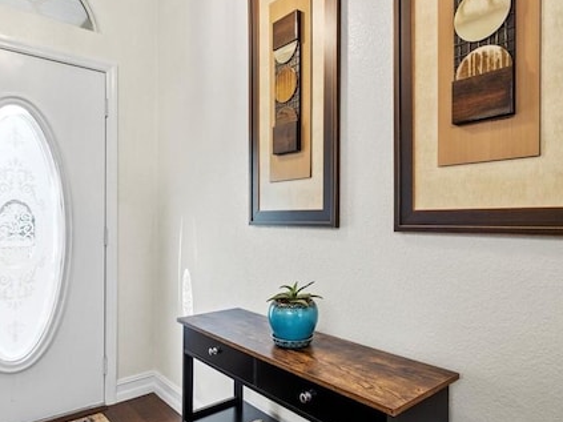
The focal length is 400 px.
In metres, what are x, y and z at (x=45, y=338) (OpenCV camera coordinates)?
(-1.43, 0.78, 2.46)

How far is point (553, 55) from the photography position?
1.02 m

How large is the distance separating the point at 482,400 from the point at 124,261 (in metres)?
2.38

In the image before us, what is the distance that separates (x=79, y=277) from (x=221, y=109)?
143cm

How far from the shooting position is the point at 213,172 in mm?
2348

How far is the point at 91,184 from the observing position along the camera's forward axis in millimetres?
2672

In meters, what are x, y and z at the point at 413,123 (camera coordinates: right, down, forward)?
(0.43, -0.29, 1.32)

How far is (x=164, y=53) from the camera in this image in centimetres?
291

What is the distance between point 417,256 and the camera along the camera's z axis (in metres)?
1.32

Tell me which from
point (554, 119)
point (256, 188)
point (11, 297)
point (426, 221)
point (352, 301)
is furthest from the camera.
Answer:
point (11, 297)

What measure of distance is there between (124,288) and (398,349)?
209cm

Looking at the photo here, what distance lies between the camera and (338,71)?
1.57 metres

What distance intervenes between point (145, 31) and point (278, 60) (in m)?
1.59

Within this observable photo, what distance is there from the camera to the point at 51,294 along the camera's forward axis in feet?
8.25

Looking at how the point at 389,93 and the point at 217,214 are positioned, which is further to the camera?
the point at 217,214

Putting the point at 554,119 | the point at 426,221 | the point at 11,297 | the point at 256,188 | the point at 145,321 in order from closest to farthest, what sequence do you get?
the point at 554,119 → the point at 426,221 → the point at 256,188 → the point at 11,297 → the point at 145,321

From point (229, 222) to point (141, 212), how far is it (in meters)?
1.02

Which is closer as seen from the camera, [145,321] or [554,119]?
[554,119]

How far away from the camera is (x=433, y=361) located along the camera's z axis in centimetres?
126

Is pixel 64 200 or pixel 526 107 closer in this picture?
pixel 526 107

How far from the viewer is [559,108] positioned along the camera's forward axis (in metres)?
1.01

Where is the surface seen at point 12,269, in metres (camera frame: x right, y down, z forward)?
(-1.58, 0.35, 2.39)

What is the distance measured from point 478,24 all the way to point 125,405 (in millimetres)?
2872
